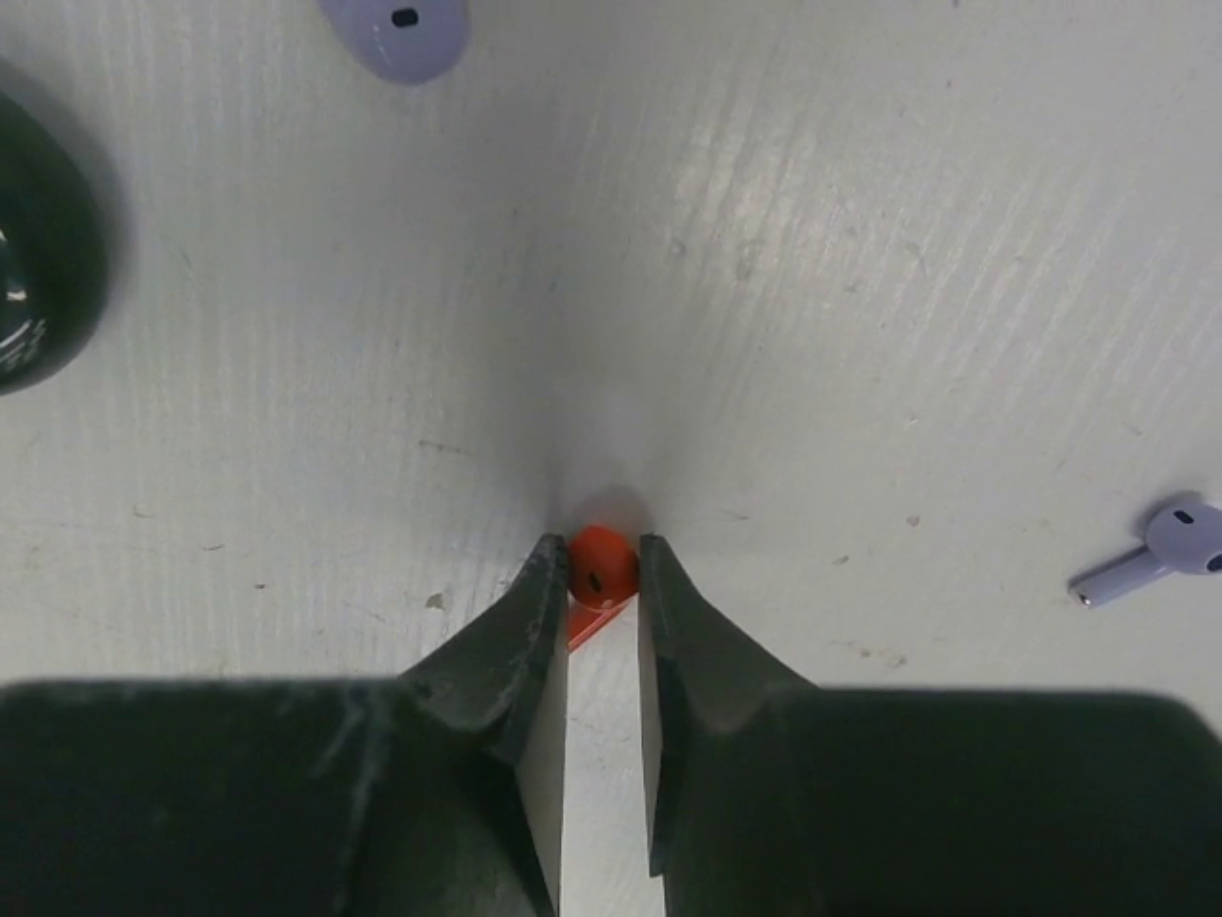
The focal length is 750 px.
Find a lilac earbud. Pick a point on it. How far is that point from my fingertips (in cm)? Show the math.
Where the fingertips would meet: at (606, 552), depth ≈ 14.9 cm
Lilac earbud: at (409, 39), depth ≈ 10.0 cm
Ahead = object depth − fingertip depth = 10.0 − 14.9 = -4.9 cm
Right of the fingertips ≈ -2.6 cm
Down from the fingertips ≈ -7.5 cm
Distance = √(ahead² + right² + down²) = √((-4.9)² + (-2.6)² + (-7.5)²) = 9.3 cm
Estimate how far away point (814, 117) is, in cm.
11.6
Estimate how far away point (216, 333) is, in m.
0.126
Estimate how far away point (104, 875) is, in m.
0.029
